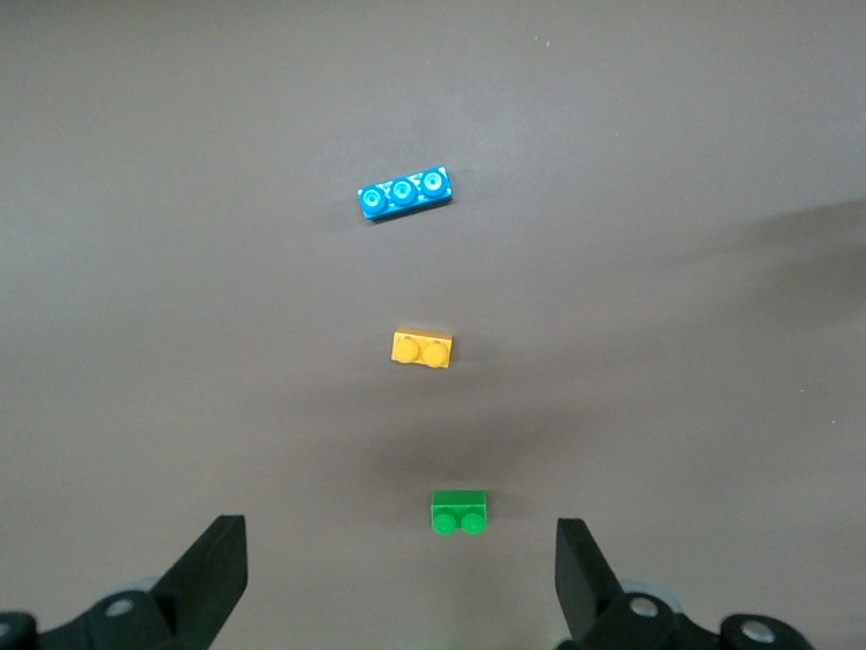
open gripper how much for the blue three-stud brick located at <420, 190>? Tell me briefly.
The blue three-stud brick located at <420, 190> is roughly 34mm across.

Longest side of the blue three-stud brick located at <420, 190> — how long? Tell me briefly.
Physically, the blue three-stud brick located at <420, 190> is about 94mm in length.

Is the green two-stud brick located at <455, 508> more than 20mm wide, edge to edge?
Yes

Depth estimate for the blue three-stud brick located at <420, 190>, please. Tell me briefly.
The distance between the lens and the blue three-stud brick located at <420, 190> is 534mm.

